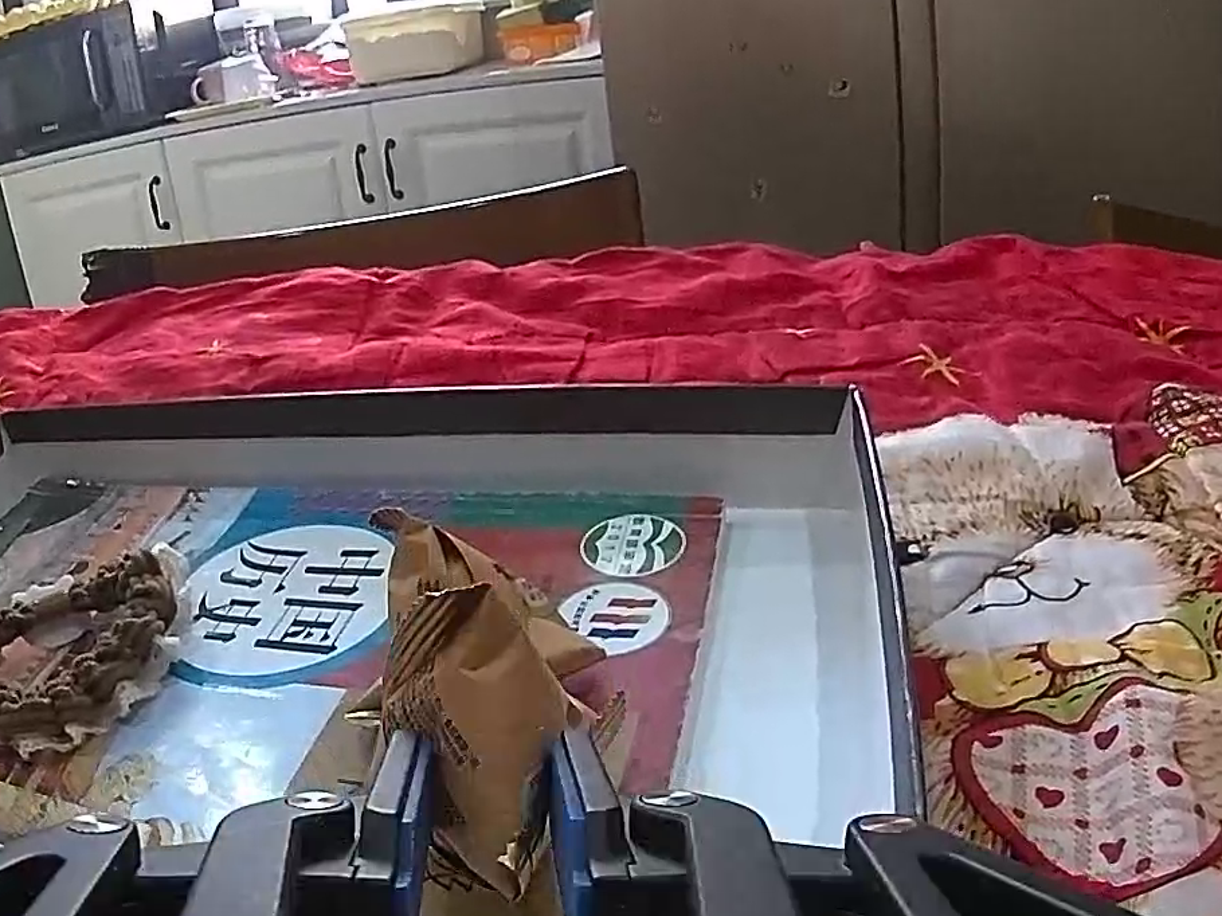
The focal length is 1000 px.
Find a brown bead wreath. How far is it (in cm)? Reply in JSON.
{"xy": [136, 591], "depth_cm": 25.8}
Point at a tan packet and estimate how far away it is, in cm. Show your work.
Position in the image: (465, 682)
Edge pixels: (419, 600), (541, 848)
Size in the image = √((541 − 419)² + (848 − 600)²) = 276 px
Real size ≈ 4.0 cm
Distance = focal length × real size / size in the image = 1000 × 4.0 / 276 = 14.5 cm
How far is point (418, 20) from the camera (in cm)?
167.6
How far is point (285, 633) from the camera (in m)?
0.266
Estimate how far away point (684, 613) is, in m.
0.248
